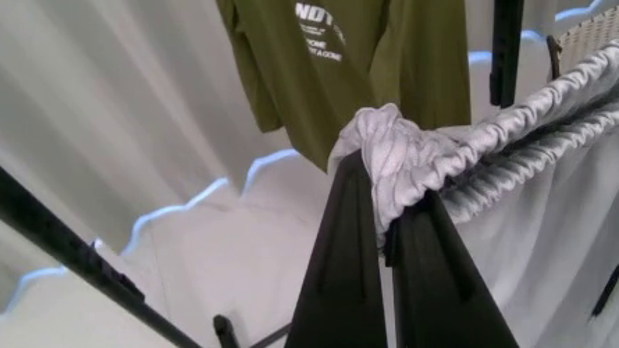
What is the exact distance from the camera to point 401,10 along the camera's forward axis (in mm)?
391

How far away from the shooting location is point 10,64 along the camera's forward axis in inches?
41.35

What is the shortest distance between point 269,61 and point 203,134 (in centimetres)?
72.0

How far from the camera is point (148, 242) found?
143.2 centimetres

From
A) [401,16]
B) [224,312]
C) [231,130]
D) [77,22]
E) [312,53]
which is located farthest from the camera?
[231,130]

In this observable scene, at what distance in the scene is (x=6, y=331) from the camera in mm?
1348

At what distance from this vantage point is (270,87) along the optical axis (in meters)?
0.709

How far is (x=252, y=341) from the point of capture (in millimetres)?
1126

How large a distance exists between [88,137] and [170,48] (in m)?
0.334

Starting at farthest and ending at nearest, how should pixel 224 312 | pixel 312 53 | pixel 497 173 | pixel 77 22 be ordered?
pixel 224 312 → pixel 77 22 → pixel 312 53 → pixel 497 173

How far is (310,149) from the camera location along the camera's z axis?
0.740m

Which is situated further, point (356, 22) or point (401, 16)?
point (356, 22)

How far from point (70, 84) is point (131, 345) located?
0.681 meters

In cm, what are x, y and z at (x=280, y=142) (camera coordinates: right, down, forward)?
(-9.2, -10.3, 149.9)

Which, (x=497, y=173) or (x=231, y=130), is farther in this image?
(x=231, y=130)

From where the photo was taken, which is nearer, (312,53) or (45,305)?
(312,53)

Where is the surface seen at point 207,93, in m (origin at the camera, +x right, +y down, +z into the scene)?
(-0.279, -0.223, 1.279)

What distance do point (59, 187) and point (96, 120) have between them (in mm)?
206

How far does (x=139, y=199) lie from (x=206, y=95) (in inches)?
16.16

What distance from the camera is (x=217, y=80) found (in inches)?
50.05

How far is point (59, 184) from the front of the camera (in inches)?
48.51

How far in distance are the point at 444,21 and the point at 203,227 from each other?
1.158m

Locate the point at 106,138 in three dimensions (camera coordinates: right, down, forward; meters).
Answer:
(-0.546, -0.096, 1.256)
